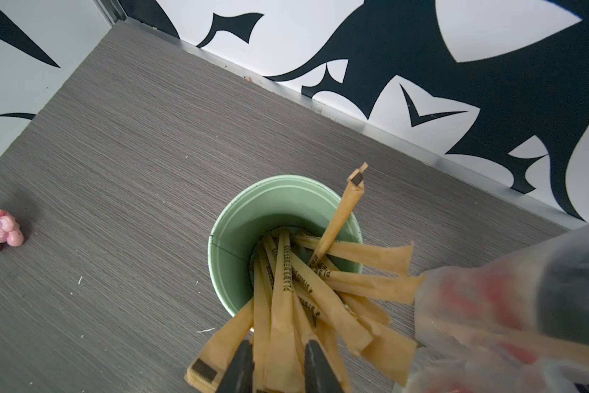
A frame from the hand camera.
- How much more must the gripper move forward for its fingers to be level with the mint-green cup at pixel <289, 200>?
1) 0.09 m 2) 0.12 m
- 2) 0.12 m
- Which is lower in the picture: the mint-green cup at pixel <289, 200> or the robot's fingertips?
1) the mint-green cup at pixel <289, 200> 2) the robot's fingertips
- 2) the robot's fingertips
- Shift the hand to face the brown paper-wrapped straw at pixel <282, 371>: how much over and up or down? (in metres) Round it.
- Left: 0.00 m and down: 0.01 m
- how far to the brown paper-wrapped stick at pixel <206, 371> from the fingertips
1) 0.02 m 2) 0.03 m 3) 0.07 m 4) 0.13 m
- 2) 0.03 m
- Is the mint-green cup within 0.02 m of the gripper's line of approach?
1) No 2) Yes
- 2) Yes
